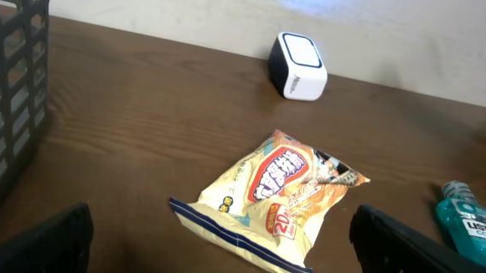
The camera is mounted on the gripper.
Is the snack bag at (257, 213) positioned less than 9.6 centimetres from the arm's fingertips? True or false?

False

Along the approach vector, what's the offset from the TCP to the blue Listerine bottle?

18.2 centimetres

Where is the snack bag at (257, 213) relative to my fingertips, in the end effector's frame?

3.6 centimetres right, 11.5 centimetres down and 12.0 centimetres forward

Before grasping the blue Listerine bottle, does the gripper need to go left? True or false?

False

